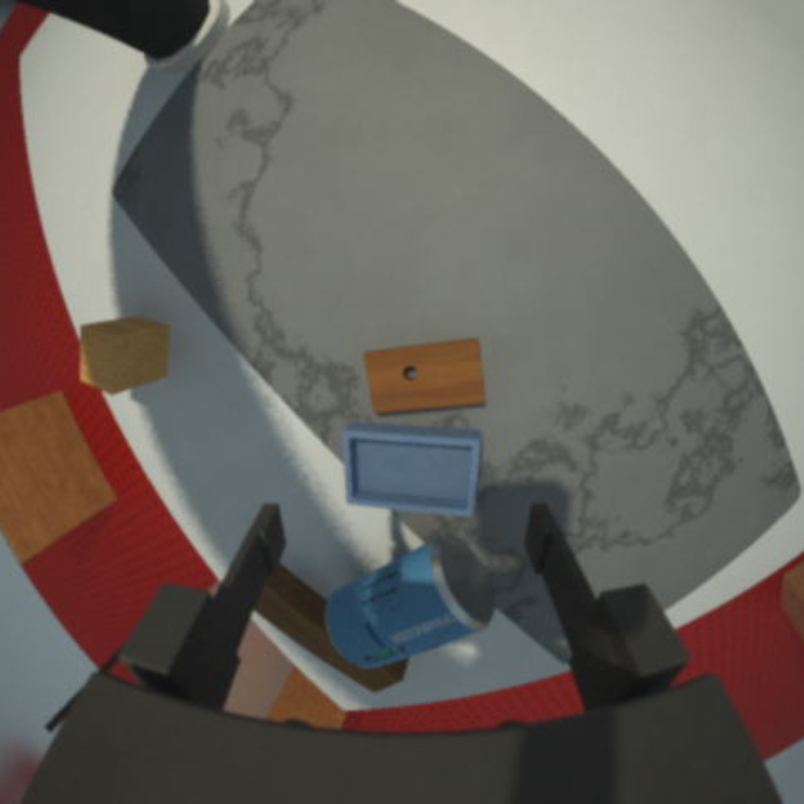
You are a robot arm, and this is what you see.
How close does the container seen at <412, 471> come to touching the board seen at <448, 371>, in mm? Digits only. 10
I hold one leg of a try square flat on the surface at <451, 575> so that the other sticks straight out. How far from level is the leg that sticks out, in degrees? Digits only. 1
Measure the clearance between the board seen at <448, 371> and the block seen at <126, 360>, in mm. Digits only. 177
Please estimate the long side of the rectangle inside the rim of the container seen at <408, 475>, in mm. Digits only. 80
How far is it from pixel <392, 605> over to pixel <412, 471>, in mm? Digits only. 93
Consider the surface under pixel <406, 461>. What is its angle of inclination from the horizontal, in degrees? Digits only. 0
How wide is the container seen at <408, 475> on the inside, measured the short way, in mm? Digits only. 46
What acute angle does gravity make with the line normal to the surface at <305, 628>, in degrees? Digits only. 1
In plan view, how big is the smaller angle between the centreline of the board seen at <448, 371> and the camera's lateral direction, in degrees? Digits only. 9
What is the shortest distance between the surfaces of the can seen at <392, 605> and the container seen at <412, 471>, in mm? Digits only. 17
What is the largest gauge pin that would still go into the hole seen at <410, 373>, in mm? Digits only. 10
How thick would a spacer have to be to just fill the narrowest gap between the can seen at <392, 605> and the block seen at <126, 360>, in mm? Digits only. 228
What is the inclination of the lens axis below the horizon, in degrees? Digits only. 70
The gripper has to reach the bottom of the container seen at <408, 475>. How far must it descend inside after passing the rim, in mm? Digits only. 15
